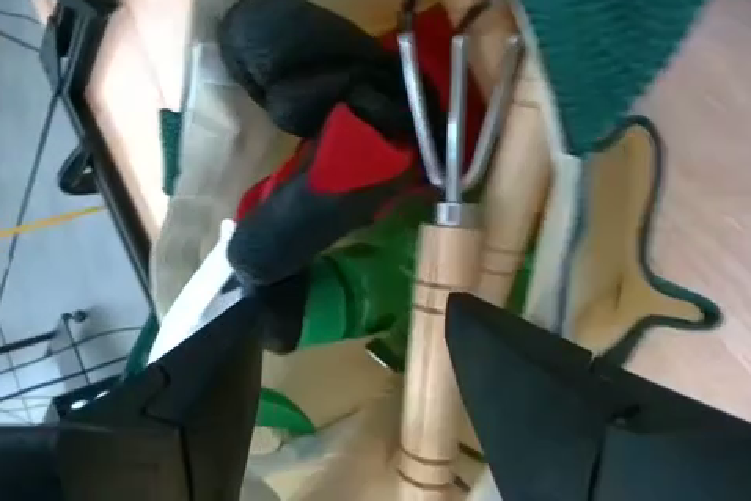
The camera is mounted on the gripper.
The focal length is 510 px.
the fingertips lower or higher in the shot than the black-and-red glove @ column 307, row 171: lower
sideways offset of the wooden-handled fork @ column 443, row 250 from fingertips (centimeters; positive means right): 3
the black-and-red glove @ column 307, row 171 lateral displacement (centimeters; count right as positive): -1
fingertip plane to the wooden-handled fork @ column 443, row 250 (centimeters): 3
